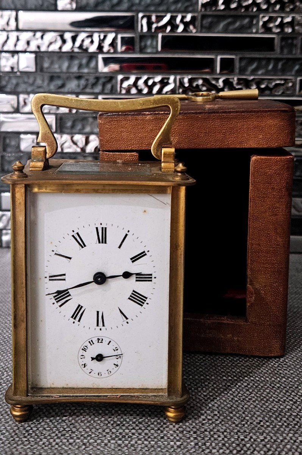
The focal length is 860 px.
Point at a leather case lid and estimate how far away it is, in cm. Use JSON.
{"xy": [202, 125], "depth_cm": 45.6}
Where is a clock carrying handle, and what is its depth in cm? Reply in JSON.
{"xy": [103, 105], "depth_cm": 40.7}
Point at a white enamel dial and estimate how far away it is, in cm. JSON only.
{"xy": [97, 290], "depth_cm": 40.8}
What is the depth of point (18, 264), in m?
0.401
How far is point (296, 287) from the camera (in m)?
0.583
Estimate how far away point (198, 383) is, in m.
0.445
